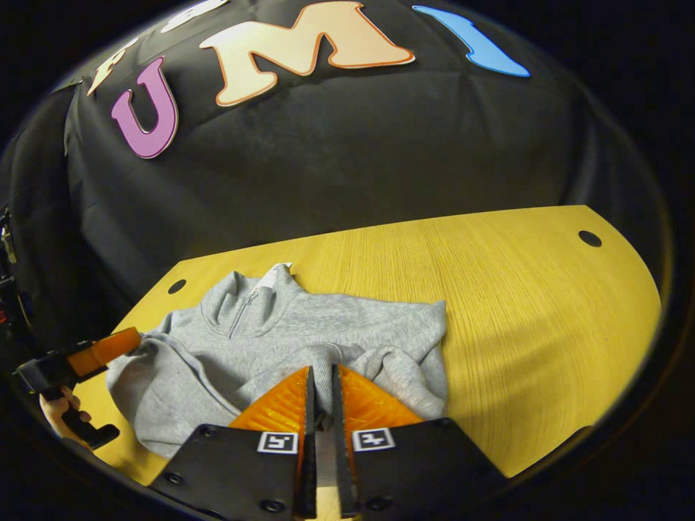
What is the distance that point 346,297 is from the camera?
0.857 feet

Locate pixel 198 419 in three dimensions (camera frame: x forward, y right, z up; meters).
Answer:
(0.114, -0.114, -0.145)

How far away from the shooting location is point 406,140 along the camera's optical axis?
1.132ft

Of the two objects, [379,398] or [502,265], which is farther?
[502,265]

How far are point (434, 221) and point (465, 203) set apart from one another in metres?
0.080

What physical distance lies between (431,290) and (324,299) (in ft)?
0.440

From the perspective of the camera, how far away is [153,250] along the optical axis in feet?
1.737

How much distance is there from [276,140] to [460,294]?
0.401 meters

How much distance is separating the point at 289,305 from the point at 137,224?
1.981 feet

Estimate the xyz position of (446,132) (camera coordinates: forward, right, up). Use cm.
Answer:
(32.4, 18.0, 25.3)

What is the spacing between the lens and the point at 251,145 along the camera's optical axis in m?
0.356

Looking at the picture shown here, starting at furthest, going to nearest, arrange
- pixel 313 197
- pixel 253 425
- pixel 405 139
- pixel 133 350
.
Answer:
1. pixel 313 197
2. pixel 405 139
3. pixel 133 350
4. pixel 253 425

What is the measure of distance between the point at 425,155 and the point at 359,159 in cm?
11.9

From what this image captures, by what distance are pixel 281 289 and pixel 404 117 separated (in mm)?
370

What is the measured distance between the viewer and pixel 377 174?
0.392 meters

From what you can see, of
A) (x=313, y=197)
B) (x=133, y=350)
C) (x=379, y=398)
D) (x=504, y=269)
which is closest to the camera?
(x=379, y=398)

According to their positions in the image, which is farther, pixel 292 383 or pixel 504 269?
pixel 504 269

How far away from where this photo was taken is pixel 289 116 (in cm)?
32.2

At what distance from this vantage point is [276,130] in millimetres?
339

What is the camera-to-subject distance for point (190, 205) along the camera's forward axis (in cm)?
43.8

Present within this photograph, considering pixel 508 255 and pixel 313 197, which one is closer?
pixel 508 255

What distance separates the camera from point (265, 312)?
0.268m

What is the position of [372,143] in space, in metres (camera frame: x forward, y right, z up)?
(0.354, 0.048, 0.227)
